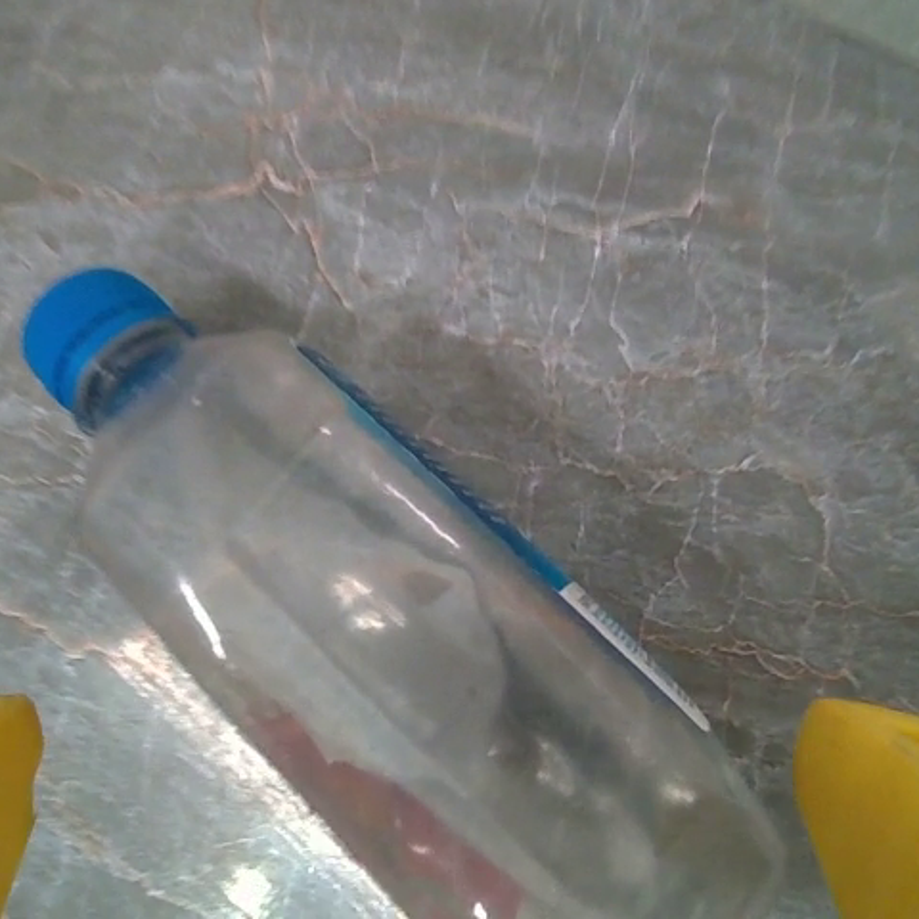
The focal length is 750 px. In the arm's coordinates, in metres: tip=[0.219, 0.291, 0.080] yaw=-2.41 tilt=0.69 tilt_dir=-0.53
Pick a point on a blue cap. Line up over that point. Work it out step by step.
Blue cap: pixel (92, 305)
Where the gripper would land: (497, 682)
Error right in the picture ~ -0.073 m
Error up in the picture ~ 0.073 m
Picture right, in the arm's axes = (cos(yaw), sin(yaw)) = (cos(-2.41), sin(-2.41)) = (-0.744, -0.668)
Picture up, in the arm's axes = (-sin(yaw), cos(yaw)) = (0.668, -0.744)
Move = error right * picture right + error up * picture up = -0.073 * (-0.744, -0.668) + 0.073 * (0.668, -0.744) = (0.103, -0.006) m
New position = tip + move = (0.219, 0.291) + (0.103, -0.006) = (0.322, 0.285) m
Distance to move = sqrt(0.103**2 + (-0.006)**2) = 0.103 m
Lined up before moving (within 0.02 m)? 0.103 >= 0.02, so no
